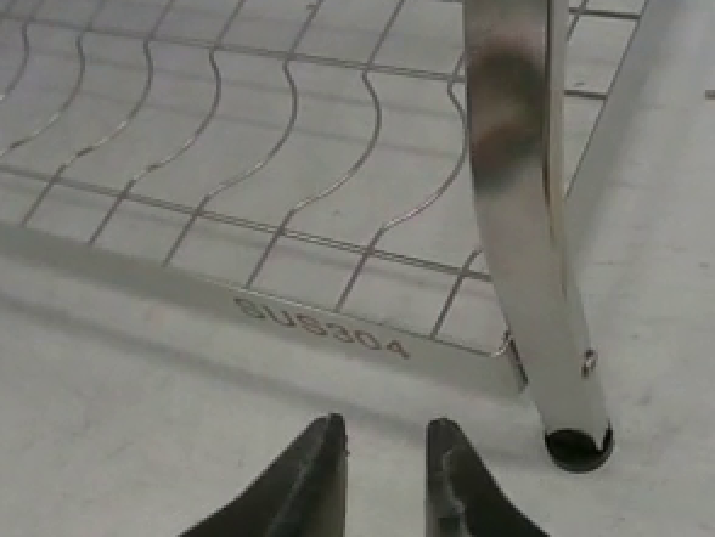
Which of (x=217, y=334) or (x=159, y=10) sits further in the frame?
(x=159, y=10)

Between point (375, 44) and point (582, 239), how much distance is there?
153 millimetres

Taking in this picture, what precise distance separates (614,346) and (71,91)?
12.66 inches

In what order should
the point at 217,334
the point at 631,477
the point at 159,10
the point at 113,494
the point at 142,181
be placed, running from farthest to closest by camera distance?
the point at 159,10
the point at 142,181
the point at 217,334
the point at 113,494
the point at 631,477

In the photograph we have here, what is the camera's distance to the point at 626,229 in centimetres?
36.4

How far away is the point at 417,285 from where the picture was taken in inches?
15.00

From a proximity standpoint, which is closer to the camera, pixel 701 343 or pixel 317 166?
pixel 701 343

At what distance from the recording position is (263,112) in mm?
460

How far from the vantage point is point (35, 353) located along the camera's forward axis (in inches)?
16.84

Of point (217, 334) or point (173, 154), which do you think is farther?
point (173, 154)

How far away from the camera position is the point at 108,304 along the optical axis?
0.429 meters

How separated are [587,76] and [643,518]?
197mm

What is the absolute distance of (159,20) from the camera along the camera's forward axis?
51.9cm

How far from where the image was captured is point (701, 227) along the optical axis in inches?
13.91

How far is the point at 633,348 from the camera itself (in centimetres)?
33.6

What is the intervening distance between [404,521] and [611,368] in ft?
0.300

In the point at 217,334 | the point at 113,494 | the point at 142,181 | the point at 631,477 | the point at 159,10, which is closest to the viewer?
the point at 631,477

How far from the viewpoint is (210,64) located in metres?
0.490

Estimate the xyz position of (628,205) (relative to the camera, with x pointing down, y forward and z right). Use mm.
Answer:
(-25, 369, 106)

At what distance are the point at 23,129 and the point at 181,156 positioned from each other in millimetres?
104

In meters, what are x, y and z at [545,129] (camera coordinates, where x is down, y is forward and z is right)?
(-0.029, 0.204, 0.041)

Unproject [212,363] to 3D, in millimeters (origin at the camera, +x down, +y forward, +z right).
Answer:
(39, 393, -59)

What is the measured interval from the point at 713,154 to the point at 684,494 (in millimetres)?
140
